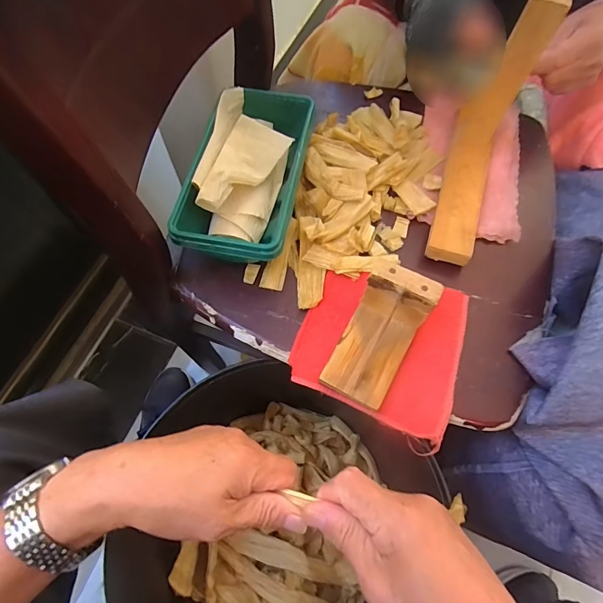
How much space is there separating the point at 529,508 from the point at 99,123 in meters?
0.531

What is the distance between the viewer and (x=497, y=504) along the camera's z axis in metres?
0.427

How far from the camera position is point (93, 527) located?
0.747 feet

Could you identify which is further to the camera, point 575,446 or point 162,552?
point 162,552

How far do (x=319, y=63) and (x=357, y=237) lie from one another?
0.330 meters

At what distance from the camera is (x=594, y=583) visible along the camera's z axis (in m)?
0.383

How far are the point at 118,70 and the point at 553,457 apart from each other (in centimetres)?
51.6

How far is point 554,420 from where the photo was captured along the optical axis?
33.6 centimetres

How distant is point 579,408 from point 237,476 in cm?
28.6

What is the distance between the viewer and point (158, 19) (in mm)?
352

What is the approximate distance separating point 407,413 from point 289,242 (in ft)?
0.711

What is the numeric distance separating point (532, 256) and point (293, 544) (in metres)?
0.459

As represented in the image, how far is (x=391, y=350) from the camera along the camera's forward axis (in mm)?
366

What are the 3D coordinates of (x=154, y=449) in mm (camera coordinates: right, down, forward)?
(-96, 97, 254)

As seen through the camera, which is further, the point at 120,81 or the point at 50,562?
the point at 120,81

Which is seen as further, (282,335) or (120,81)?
(282,335)

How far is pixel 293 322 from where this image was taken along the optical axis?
0.399 meters

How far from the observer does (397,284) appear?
32.3 centimetres

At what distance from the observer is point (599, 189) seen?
21.06 inches

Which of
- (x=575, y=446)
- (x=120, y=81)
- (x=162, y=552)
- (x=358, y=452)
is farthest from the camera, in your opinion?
(x=358, y=452)

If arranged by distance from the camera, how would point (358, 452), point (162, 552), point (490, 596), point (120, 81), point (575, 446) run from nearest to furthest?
point (490, 596) → point (120, 81) → point (575, 446) → point (162, 552) → point (358, 452)

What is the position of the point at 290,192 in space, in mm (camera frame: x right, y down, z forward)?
(-11, -112, 401)

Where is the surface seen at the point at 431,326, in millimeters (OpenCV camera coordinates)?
(129, 24, 385)
